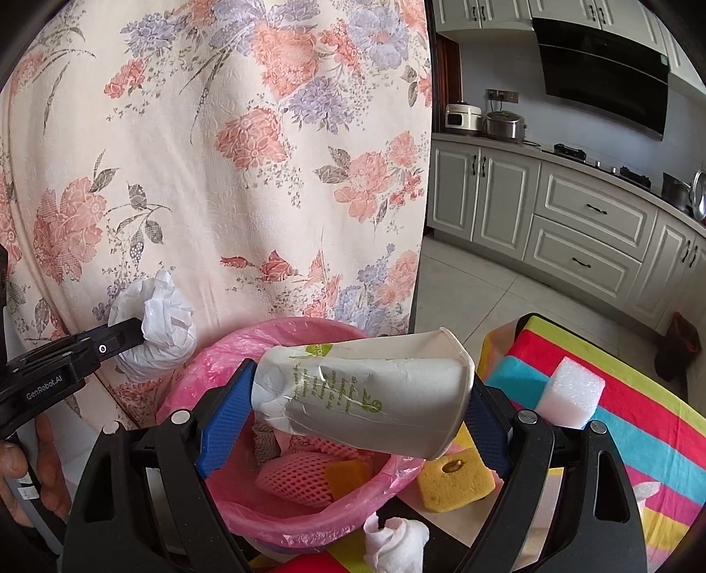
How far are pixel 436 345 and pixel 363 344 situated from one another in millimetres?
32

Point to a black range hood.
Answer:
[605, 70]

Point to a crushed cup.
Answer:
(366, 392)

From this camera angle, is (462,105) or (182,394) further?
(462,105)

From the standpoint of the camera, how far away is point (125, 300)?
14.7 cm

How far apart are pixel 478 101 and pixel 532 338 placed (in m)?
2.10

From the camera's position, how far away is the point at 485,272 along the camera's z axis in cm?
157.5

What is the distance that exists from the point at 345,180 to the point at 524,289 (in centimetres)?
147.1

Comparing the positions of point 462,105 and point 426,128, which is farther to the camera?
point 462,105

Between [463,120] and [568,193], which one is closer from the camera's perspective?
[568,193]

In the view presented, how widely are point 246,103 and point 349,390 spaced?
273 millimetres

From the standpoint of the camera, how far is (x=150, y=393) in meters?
0.24

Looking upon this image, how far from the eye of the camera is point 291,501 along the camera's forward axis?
281mm

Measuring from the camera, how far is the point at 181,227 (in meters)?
0.25

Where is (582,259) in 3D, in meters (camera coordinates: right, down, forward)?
(1.276, -0.179, 1.117)

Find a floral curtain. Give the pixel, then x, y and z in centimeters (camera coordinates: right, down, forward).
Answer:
(212, 167), at (-15.2, -13.2, 24.0)

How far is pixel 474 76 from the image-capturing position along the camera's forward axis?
147.3 centimetres

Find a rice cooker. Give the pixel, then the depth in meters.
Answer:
(463, 115), 1.405 meters

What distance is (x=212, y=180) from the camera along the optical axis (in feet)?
0.81

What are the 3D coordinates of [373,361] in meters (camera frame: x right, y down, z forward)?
(0.007, 0.027, 0.102)

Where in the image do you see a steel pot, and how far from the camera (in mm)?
(505, 124), 1284 mm

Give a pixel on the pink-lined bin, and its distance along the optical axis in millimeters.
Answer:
[221, 351], 286 millimeters

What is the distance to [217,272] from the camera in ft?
1.01
